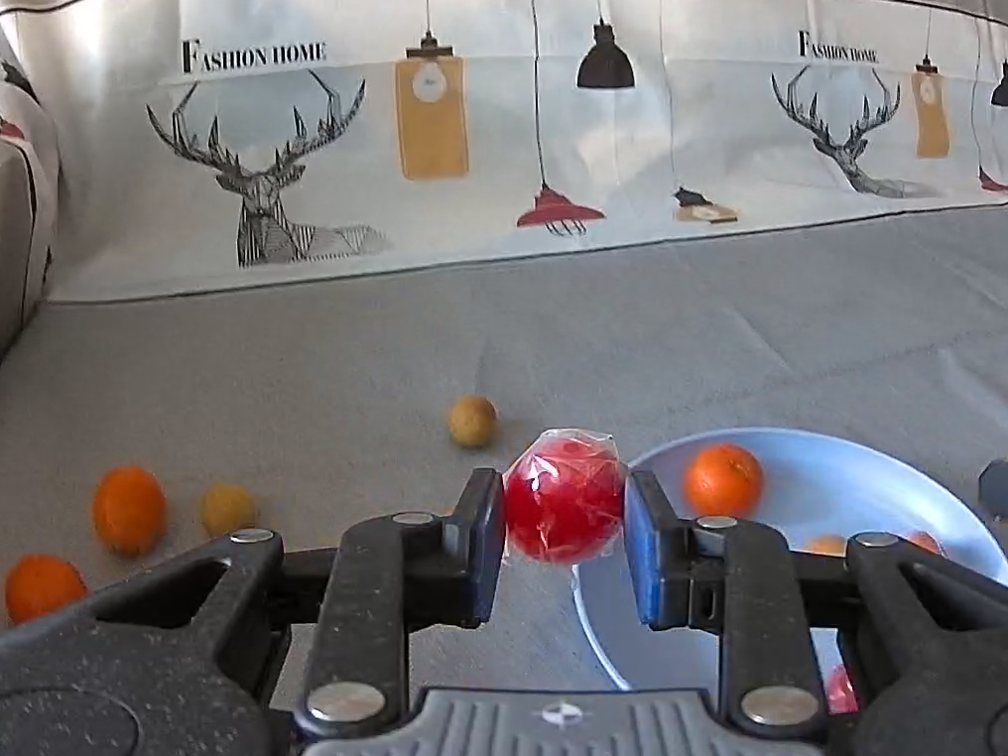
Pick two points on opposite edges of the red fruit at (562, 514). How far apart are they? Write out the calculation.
Physical size ≈ 2.5 cm
Endpoints: (561, 563), (565, 436)
Size in the image = √((565 - 561)² + (563 - 436)²) = 127 px
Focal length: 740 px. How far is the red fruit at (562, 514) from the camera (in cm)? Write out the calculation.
Distance = focal length × physical size / size in the image = 740 × 2.5 / 127 = 14.6 cm
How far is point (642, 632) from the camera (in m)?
0.277
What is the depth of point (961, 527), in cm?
31.0
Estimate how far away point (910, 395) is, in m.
0.450
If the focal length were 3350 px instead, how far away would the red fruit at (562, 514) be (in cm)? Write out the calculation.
Distance = focal length × physical size / size in the image = 3350 × 2.5 / 127 = 65.9 cm
